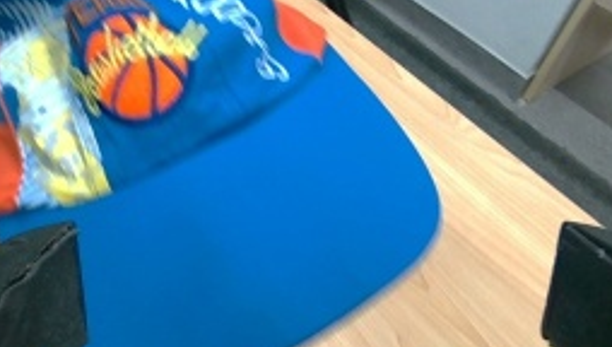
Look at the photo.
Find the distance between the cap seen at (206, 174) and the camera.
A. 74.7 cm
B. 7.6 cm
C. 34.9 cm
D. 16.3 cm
D
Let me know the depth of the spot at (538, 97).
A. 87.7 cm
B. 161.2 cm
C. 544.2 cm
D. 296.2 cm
B
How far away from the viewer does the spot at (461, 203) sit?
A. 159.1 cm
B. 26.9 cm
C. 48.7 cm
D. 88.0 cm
C
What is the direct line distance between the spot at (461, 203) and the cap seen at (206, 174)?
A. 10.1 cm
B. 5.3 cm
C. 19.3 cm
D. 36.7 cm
D
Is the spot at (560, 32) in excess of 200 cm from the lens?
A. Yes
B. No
B
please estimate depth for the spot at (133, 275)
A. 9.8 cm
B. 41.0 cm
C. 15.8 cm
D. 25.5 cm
C
